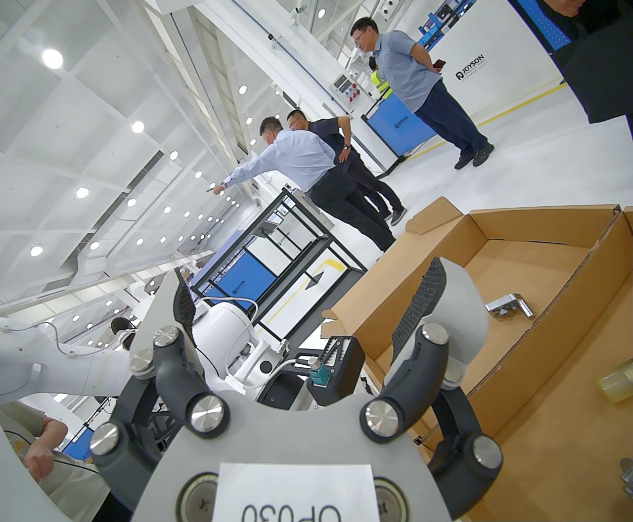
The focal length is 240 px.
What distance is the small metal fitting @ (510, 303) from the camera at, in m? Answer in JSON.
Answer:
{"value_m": 0.29}
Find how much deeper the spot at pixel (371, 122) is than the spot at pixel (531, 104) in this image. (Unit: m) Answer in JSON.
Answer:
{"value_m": 2.13}
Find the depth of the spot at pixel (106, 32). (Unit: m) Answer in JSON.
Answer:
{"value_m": 2.43}
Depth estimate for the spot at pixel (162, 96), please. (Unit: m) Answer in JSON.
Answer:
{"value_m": 3.69}
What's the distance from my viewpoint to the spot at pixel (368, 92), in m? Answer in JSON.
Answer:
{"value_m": 4.09}
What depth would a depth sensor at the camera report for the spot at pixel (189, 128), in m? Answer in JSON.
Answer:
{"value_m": 4.68}
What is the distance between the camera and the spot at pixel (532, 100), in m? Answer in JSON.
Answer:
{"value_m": 2.13}
